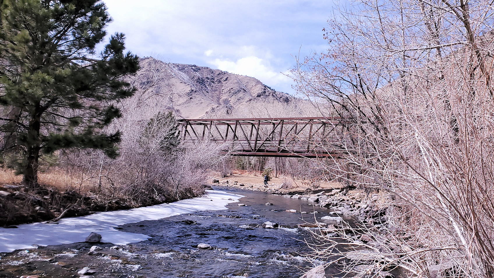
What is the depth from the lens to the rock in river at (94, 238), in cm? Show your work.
Opposite edges: (86, 237), (101, 237)
True size parallel to the image plane ≈ 36.8 cm
Size in the image = 101 - 86 = 15 px
Focal length ≈ 310 px
Depth = focal length × true size / size in the image = 310 × 36.8 / 15 = 760.5 cm
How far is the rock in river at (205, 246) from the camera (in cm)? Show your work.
Opposite edges: (197, 247), (212, 247)
True size parallel to the image plane ≈ 38.8 cm
Size in the image = 212 - 197 = 15 px
Depth = focal length × true size / size in the image = 310 × 38.8 / 15 = 801.9 cm
